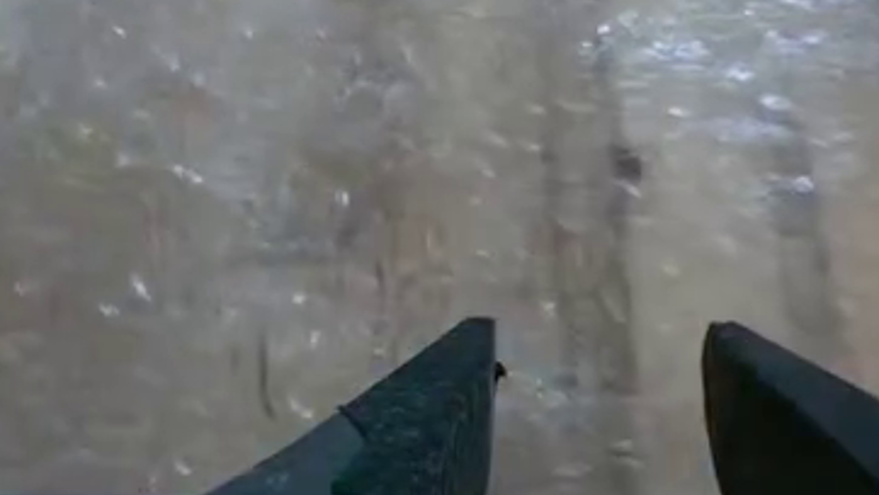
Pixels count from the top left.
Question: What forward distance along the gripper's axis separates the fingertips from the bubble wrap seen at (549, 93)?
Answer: 56 mm or so.

